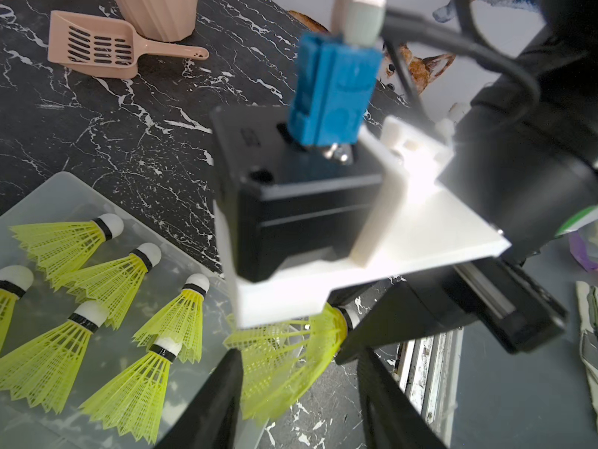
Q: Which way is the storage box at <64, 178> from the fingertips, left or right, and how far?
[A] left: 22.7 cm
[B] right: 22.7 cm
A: A
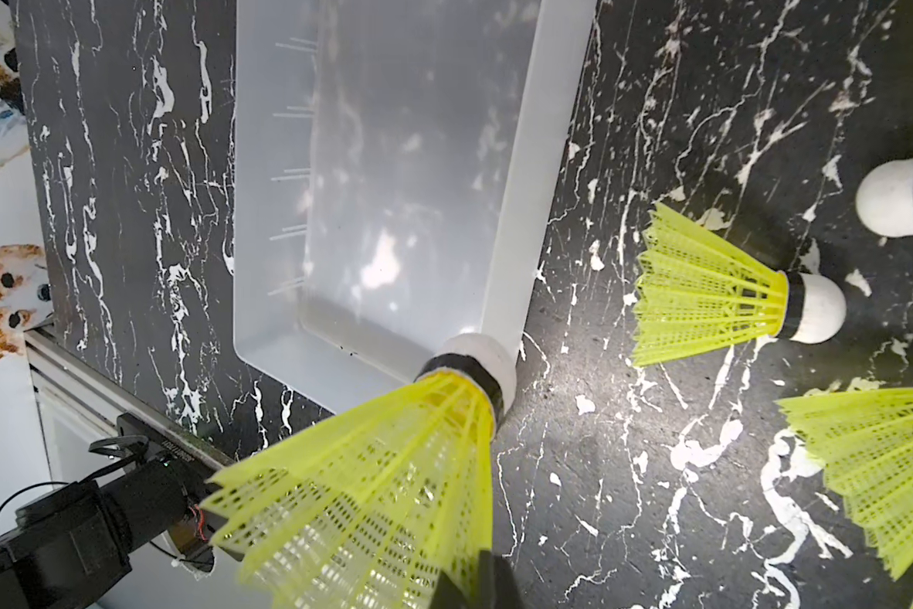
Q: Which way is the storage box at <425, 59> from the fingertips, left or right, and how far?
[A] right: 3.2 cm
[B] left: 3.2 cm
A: B
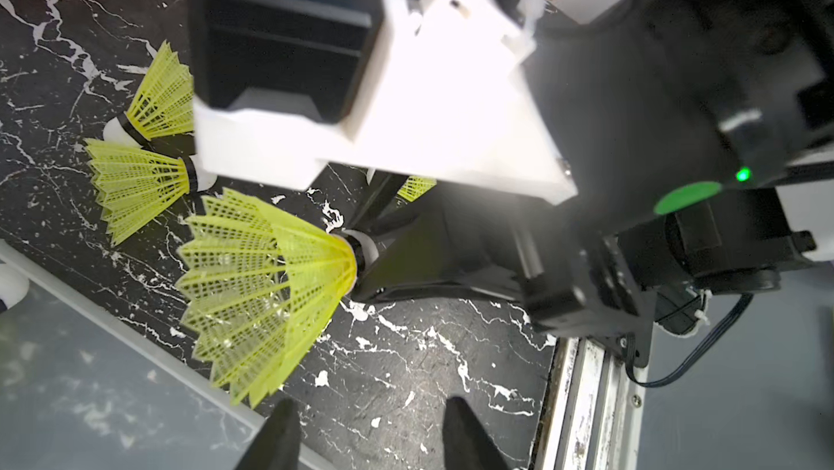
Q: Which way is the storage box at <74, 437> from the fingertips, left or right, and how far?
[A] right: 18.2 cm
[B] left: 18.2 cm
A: B
